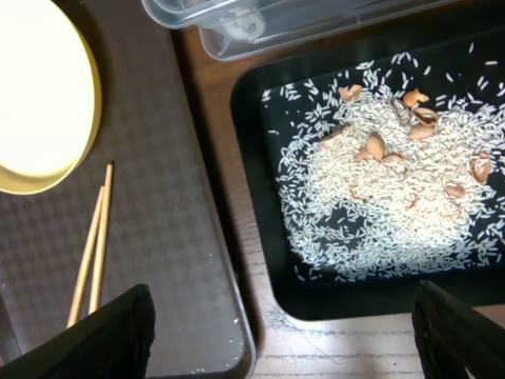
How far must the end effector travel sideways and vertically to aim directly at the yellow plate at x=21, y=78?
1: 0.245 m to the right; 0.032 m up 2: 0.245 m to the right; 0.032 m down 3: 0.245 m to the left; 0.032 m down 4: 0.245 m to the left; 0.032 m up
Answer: 4
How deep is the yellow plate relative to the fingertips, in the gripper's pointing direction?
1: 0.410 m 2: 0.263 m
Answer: 2
